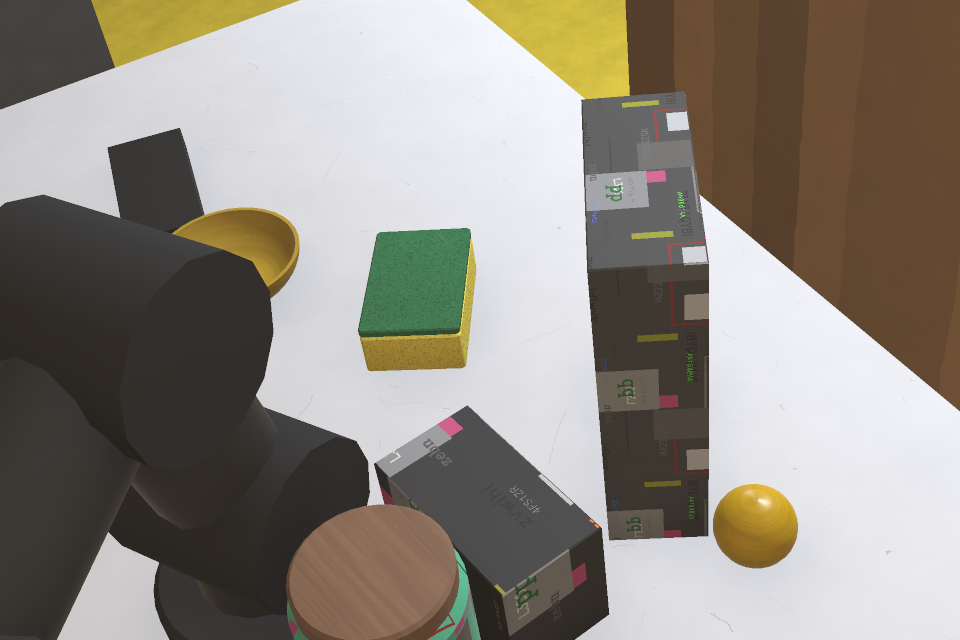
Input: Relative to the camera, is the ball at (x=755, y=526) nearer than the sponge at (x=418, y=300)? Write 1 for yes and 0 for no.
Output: 1
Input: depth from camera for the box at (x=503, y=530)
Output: 27.3 inches
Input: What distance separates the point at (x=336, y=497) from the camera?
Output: 27.6 inches
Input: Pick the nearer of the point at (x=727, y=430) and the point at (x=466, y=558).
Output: the point at (x=466, y=558)
